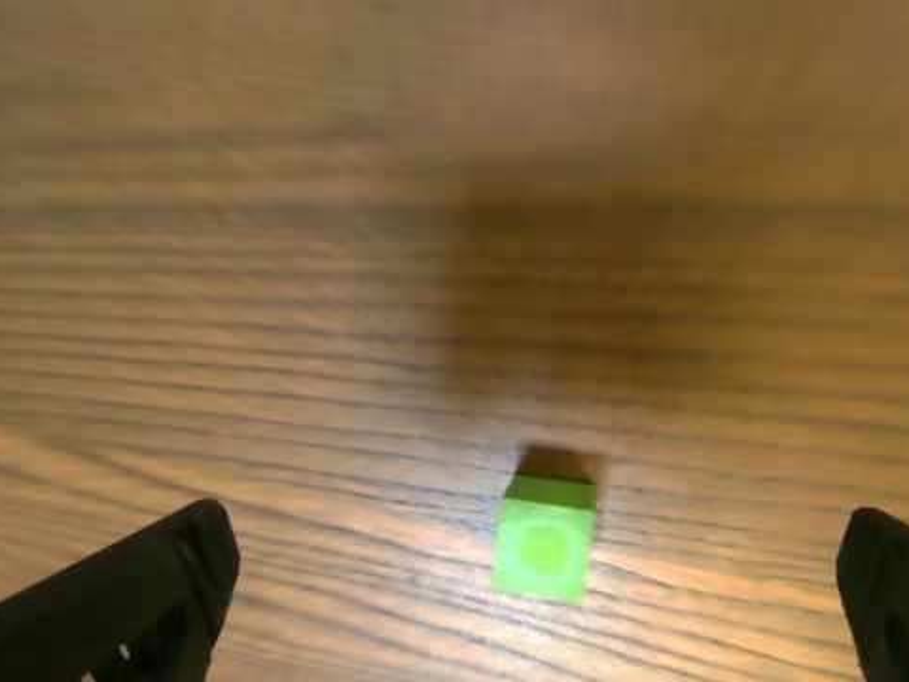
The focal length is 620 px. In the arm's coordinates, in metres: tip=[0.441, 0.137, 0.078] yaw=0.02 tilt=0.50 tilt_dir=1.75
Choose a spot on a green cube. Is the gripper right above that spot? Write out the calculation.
Green cube: at (546, 537)
Spot straight below the gripper: (563, 444)
Error right in the image ≈ -0.003 m
Error up in the image ≈ -0.022 m
Image right, in the arm's axes = (cos(yaw), sin(yaw)) = (cos(0.02), sin(0.02)) = (1.000, 0.020)
Image up, in the arm's axes = (-sin(yaw), cos(yaw)) = (-0.020, 1.000)
Move = error right × image right + error up × image up = -0.003 × (1.000, 0.020) + (-0.022) × (-0.020, 1.000) = (-0.003, -0.022) m
New position = tip + move = (0.441, 0.137) + (-0.003, -0.022) = (0.438, 0.115) m
Length of the move = √((-0.003)² + (-0.022)²) = 0.022 m
Lined up (within 0.02 m)? 0.022 ≥ 0.02, so no
